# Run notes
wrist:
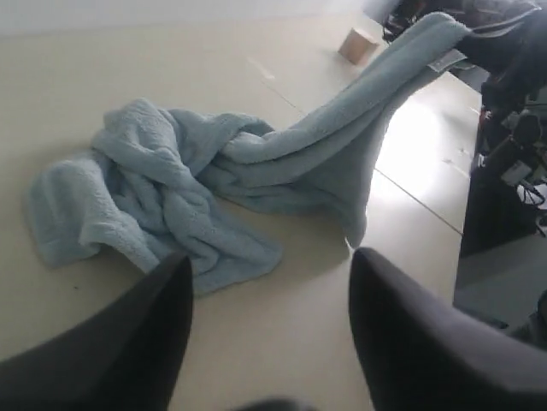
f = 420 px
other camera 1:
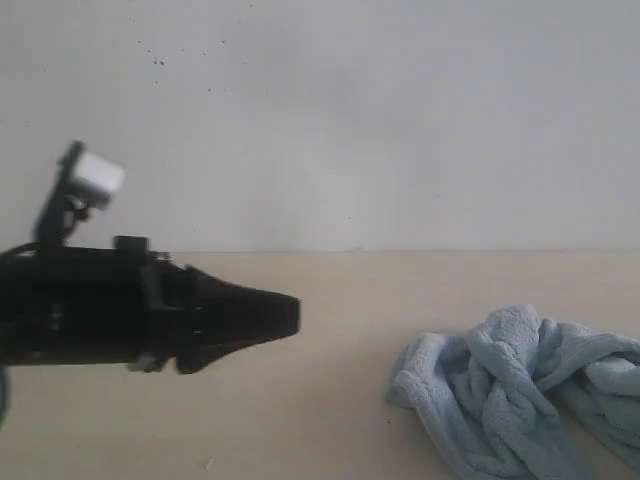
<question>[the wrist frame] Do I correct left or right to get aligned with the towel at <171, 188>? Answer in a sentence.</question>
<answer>To center on the towel at <171, 188>, the arm must translate left.</answer>
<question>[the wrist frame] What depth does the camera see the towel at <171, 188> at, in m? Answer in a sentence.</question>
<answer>Relative to the camera, the towel at <171, 188> sits at a depth of 0.435 meters.</answer>
